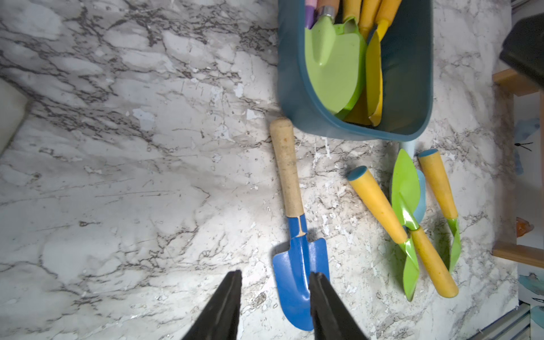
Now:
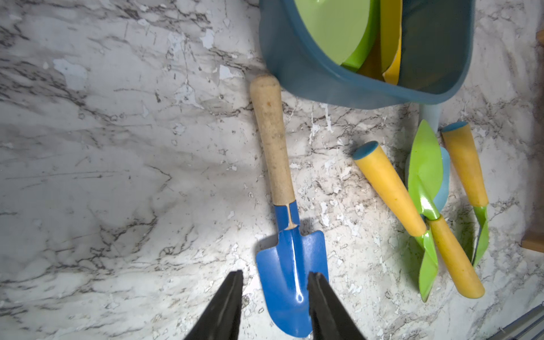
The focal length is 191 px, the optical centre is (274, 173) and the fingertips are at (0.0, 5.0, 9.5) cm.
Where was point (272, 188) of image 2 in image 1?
[286, 203]
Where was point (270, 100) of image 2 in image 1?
[286, 136]
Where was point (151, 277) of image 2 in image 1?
[192, 275]
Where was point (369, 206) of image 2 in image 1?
[361, 219]
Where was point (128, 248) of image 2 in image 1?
[176, 251]
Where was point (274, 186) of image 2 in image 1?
[288, 202]
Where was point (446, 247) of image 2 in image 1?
[425, 253]
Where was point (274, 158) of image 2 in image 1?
[288, 180]
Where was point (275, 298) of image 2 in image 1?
[287, 295]
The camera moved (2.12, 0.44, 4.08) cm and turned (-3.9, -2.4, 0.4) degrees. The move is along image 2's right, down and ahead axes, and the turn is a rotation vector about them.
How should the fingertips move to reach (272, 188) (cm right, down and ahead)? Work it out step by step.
Match in image 1: (286, 203)
Lens distortion: small
With the camera's turn undone = (286, 203) rotated by (3.9, 2.4, -0.4) degrees = (294, 190)
Parallax in x = 294 - 272 = 22 px
Pixels from centre = 294 - 274 = 20 px
Depth = (focal length * move right - pixels from centre * move ahead) / parallax = (191 * 2.12 - 20 * 4.08) / 22 = (404.92 - 81.6) / 22 = 323.32 / 22 = 14.7 cm
Right of the camera = (x - centre x) * depth / focal length = (272 - 274) * 14.7 / 191 = -0.2 cm
Down from the camera = (y - centre y) * depth / focal length = (188 - 173) * 14.7 / 191 = 1.2 cm
Offset = (right, down, depth) - fingertips = (-0.2, 1.2, 14.7) - (0.0, 5.0, 9.5) = (-0.2, -3.8, 5.2) cm
Would closing now pinch that exact spot? no
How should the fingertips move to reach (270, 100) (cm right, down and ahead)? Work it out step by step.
Match in image 1: (286, 136)
Lens distortion: small
With the camera's turn undone = (286, 136) rotated by (3.9, 2.4, -0.4) degrees = (294, 122)
Parallax in x = 294 - 270 = 24 px
Pixels from centre = 294 - 274 = 20 px
Depth = (focal length * move right - pixels from centre * move ahead) / parallax = (191 * 2.12 - 20 * 4.08) / 24 = (404.92 - 81.6) / 24 = 323.32 / 24 = 13.5 cm
Right of the camera: about -0.3 cm
Down from the camera: about -4.9 cm
Offset = (right, down, depth) - fingertips = (-0.3, -4.9, 13.5) - (0.0, 5.0, 9.5) = (-0.3, -9.9, 4.0) cm
Would closing now pinch that exact spot? no
